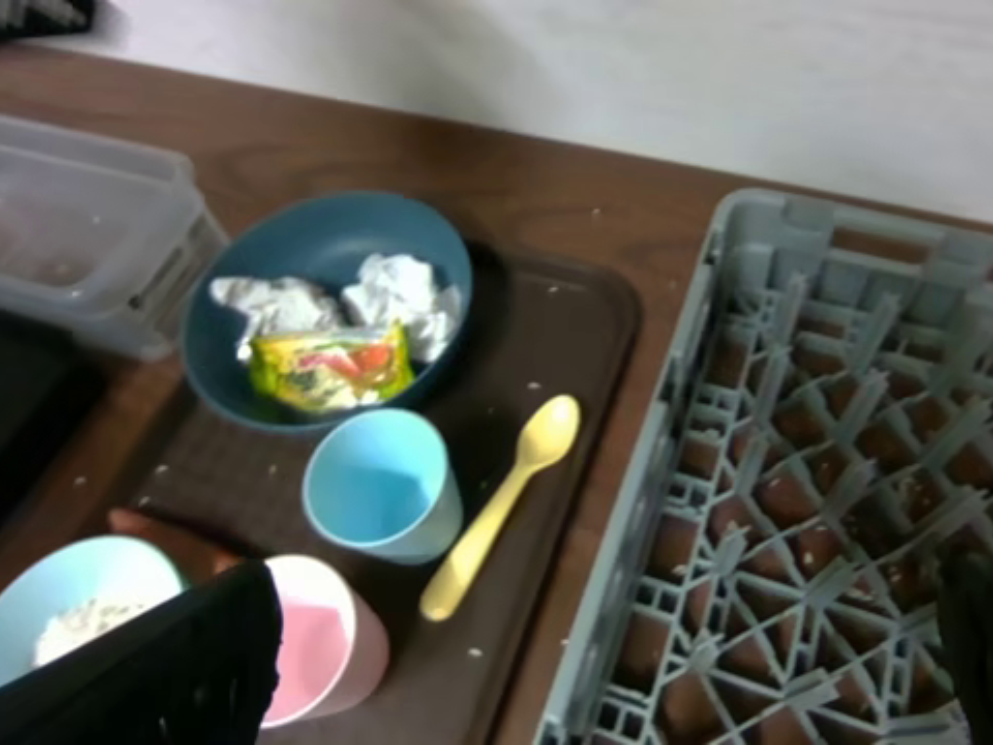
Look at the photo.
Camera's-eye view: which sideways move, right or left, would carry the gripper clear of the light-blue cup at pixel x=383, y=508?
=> right
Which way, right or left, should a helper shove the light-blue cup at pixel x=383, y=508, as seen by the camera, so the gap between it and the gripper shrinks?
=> right
